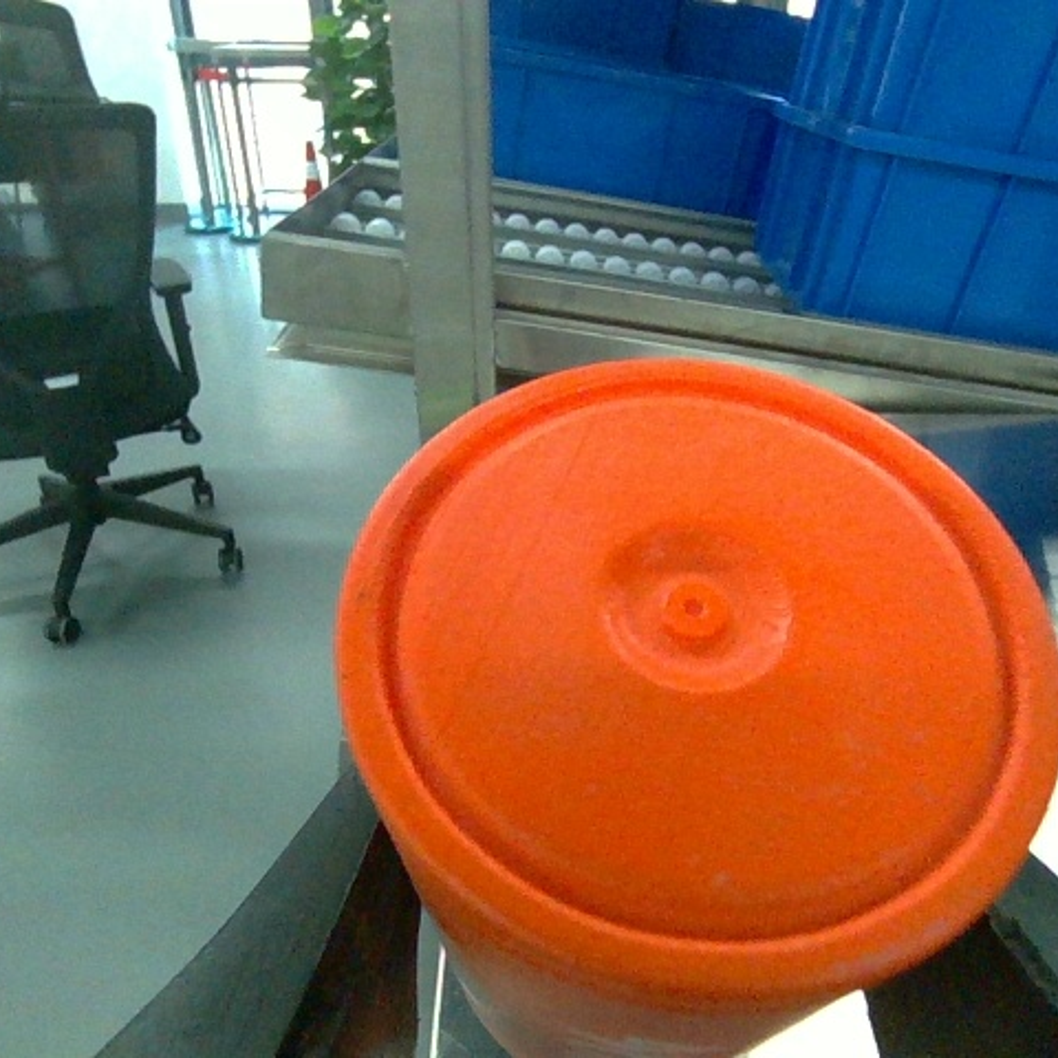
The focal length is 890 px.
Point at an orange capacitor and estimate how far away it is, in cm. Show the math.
Location: (702, 706)
Edges: (553, 374), (844, 993)
Apparent size = sqrt((844 - 553)^2 + (993 - 374)^2) = 684 px
Actual size ≈ 4.8 cm
Depth = focal length * actual size / apparent size = 890 * 4.8 / 684 = 6.2 cm
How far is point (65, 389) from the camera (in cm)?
156.8
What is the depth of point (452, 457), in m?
0.065
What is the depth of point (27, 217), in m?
1.481
